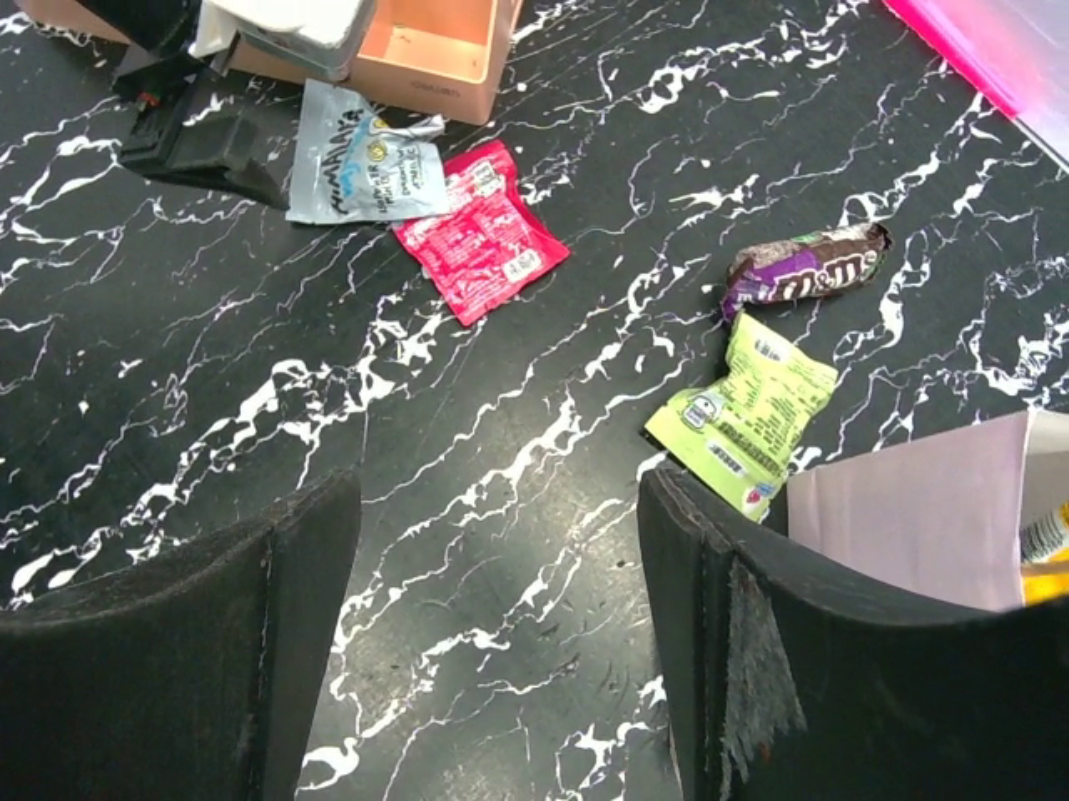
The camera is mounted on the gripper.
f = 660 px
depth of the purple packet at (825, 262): 38.6 cm
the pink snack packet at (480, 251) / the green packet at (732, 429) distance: 18.8 cm
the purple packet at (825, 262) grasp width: 3.6 cm
